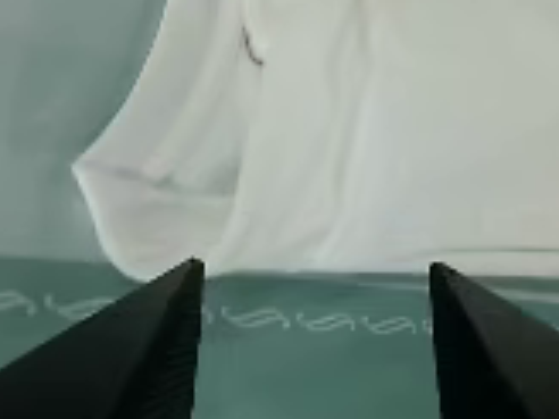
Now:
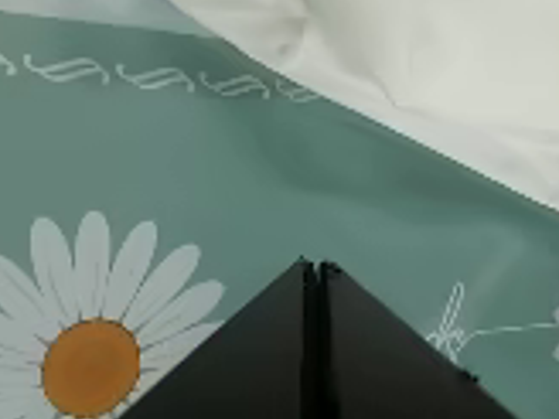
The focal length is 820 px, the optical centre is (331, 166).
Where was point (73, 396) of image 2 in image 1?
out of view
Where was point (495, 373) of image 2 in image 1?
out of view
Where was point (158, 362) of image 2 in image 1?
out of view
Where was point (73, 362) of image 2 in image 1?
out of view
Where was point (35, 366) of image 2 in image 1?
out of view
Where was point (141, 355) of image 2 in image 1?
out of view
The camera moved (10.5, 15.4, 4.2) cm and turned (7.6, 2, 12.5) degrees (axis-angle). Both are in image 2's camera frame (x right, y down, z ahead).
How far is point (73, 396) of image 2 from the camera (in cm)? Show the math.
Match in image 1: out of view, so can't triangulate
Estimated depth ≈ 30.8 cm
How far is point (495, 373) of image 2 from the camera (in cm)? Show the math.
Match in image 1: out of view, so can't triangulate
Estimated depth ≈ 42.5 cm
